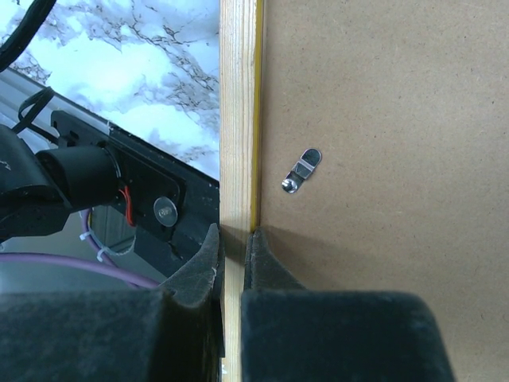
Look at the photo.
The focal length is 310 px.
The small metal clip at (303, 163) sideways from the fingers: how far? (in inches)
About 1.1 inches right, I think.
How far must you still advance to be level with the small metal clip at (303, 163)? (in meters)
Roughly 0.022 meters.
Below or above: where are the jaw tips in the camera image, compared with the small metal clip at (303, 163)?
The jaw tips appear below the small metal clip at (303, 163) in the camera image.
